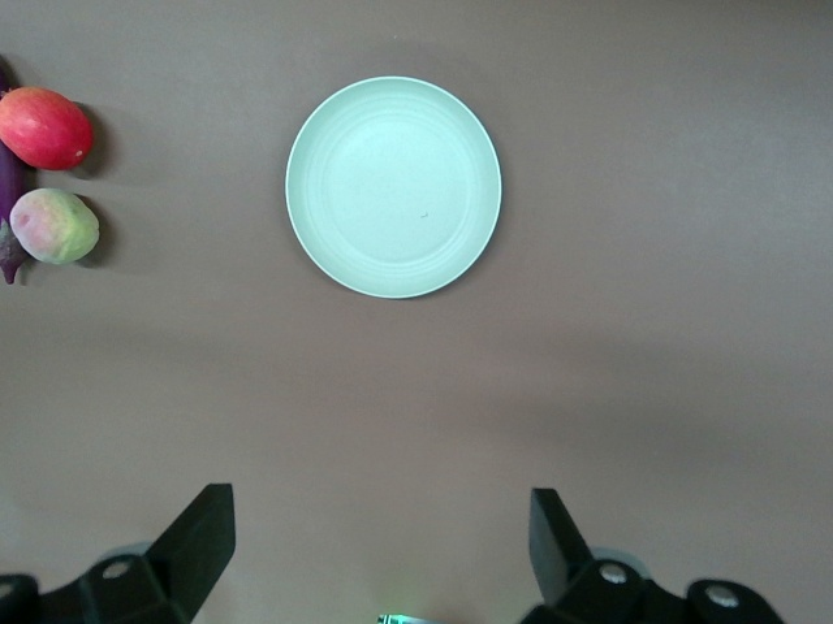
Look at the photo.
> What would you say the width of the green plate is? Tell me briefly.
Around 22.8 cm across.
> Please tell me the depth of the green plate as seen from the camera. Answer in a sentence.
It's 54.5 cm away.
